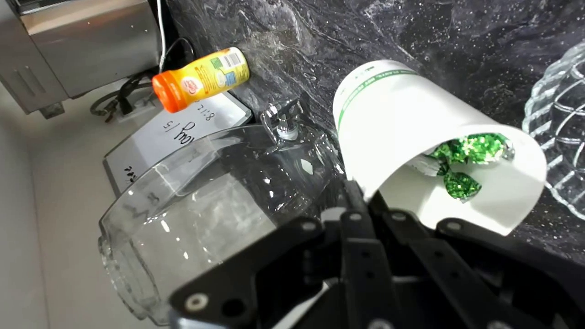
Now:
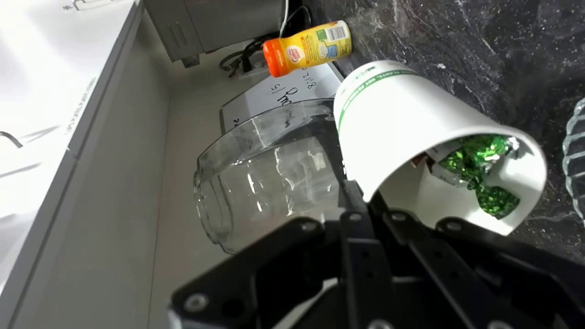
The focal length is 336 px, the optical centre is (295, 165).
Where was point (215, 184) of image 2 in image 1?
[125, 248]
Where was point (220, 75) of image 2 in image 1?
[92, 121]
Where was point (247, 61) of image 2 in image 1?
[124, 101]
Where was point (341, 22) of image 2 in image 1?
[233, 48]
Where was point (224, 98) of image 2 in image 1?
[105, 146]
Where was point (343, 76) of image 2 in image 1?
[242, 101]
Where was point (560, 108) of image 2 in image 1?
[485, 97]
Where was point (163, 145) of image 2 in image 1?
[32, 216]
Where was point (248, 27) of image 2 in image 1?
[121, 65]
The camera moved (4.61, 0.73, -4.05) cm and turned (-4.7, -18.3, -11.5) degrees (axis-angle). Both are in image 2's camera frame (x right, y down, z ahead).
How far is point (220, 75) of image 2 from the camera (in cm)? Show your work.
Match in image 1: (92, 121)
Lens distortion: small
Corrected for the turn = (92, 121) rotated by (4.7, 18.3, 11.5) degrees = (229, 74)
Disparity in x = 229 - 220 = 9 px, too small to triangulate
Depth: about 123.0 cm
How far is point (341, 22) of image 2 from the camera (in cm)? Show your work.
Match in image 1: (233, 48)
Lens distortion: small
Corrected for the turn = (233, 48) rotated by (4.7, 18.3, 11.5) degrees = (369, 16)
Disparity in x = 369 - 341 = 28 px
Pixels from centre = 369 - 295 = 74 px
Depth = (focal length * move right - pixels from centre * move ahead) / disparity = (336 * 4.61 - 74 * (-4.05)) / 28 = (1548.96 - (-299.7)) / 28 = 1848.66 / 28 = 66.0 cm
